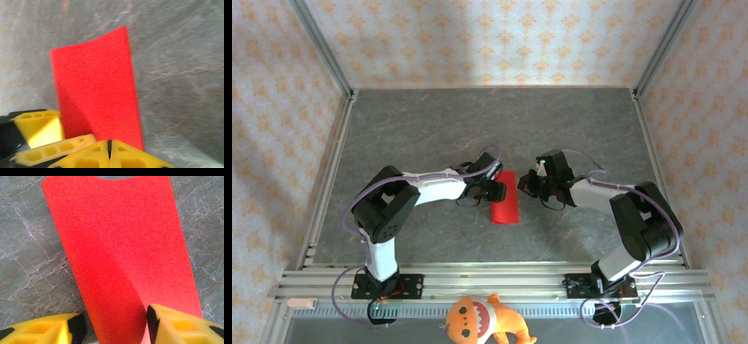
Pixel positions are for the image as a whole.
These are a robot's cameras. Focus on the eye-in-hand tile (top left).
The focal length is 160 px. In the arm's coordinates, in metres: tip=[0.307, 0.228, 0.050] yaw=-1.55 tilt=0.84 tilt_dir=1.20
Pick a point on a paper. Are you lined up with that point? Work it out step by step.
Paper: pixel (97, 94)
Where the gripper would land, going straight down: (145, 131)
Offset right in the image ≈ -0.048 m
Offset up in the image ≈ 0.022 m
Image right, in the arm's axes = (cos(yaw), sin(yaw)) = (cos(-1.55), sin(-1.55)) = (0.021, -1.000)
Image up, in the arm's axes = (-sin(yaw), cos(yaw)) = (1.000, 0.021)
Move = offset right × image right + offset up × image up = -0.048 × (0.021, -1.000) + 0.022 × (1.000, 0.021) = (0.021, 0.048) m
Target = tip + move = (0.307, 0.228) + (0.021, 0.048) = (0.328, 0.276) m
Distance to move = √(0.021² + 0.048²) = 0.052 m
Lined up (within 0.02 m)? 0.052 ≥ 0.02, so no
